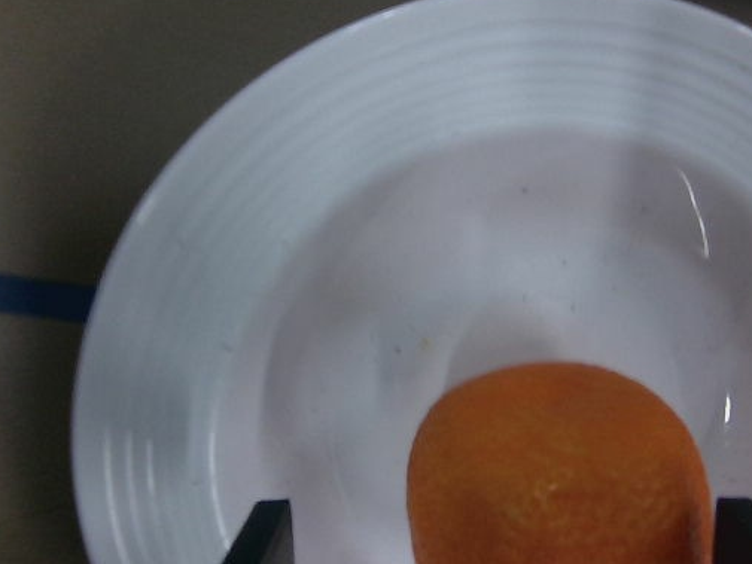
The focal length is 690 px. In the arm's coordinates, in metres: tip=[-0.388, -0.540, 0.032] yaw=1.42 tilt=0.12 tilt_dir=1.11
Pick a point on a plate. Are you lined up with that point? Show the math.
Plate: at (493, 176)
Going straight down, the gripper lands at: (496, 516)
Error right in the picture ≈ 0.003 m
Error up in the picture ≈ 0.078 m
Picture right, in the arm's axes = (cos(yaw), sin(yaw)) = (cos(1.42), sin(1.42)) = (0.150, 0.989)
Picture up, in the arm's axes = (-sin(yaw), cos(yaw)) = (-0.989, 0.150)
Move = error right × picture right + error up × picture up = 0.003 × (0.150, 0.989) + 0.078 × (-0.989, 0.150) = (-0.077, 0.015) m
Target = tip + move = (-0.388, -0.540) + (-0.077, 0.015) = (-0.465, -0.525) m
Length of the move = √((-0.077)² + 0.015²) = 0.078 m
Lined up (within 0.02 m)? 0.078 ≥ 0.02, so no
